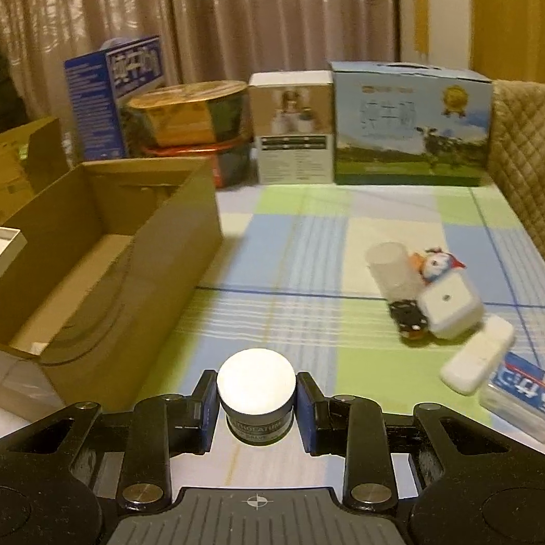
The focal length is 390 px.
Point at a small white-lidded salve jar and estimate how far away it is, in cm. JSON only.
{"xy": [256, 382], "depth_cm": 13.1}
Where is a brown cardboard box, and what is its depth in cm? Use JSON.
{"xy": [82, 267], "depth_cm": 52.8}
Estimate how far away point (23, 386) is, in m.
0.263
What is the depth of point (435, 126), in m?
0.555
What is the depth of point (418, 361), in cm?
35.7
